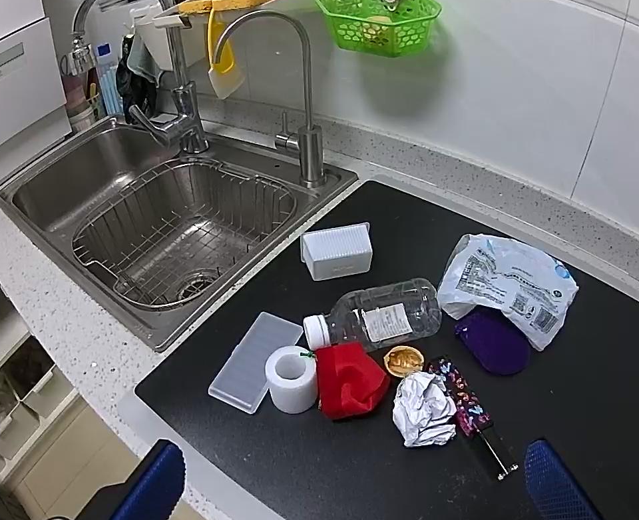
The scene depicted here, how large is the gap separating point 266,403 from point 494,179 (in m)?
0.428

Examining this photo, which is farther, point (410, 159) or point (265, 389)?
point (410, 159)

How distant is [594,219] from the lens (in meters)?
0.464

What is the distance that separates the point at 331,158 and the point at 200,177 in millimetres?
237

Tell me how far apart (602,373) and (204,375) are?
0.419 m

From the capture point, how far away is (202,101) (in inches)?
32.50

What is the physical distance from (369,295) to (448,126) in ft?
1.038

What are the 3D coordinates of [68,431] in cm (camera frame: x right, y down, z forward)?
(-91.3, 56.0, 116.3)

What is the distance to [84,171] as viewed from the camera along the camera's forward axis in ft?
2.977

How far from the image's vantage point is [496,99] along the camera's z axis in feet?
1.572

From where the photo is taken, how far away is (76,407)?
3.933 feet

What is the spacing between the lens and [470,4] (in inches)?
16.60

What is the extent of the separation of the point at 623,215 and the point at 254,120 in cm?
65.4

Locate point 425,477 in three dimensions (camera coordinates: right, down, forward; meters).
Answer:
(0.086, 0.177, 0.294)

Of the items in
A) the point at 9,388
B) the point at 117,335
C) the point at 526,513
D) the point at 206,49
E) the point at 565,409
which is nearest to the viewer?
the point at 526,513

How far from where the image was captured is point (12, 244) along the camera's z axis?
58.5 centimetres

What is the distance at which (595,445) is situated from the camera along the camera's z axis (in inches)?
11.57

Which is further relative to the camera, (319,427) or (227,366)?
(227,366)

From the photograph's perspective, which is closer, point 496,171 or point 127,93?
point 496,171

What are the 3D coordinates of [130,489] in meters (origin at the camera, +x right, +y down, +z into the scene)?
(-0.046, 0.051, 0.077)

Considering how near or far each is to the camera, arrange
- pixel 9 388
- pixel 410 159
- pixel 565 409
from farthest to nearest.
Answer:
pixel 9 388
pixel 410 159
pixel 565 409

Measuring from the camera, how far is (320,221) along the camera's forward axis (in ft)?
1.807

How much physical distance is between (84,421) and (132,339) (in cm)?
109.4
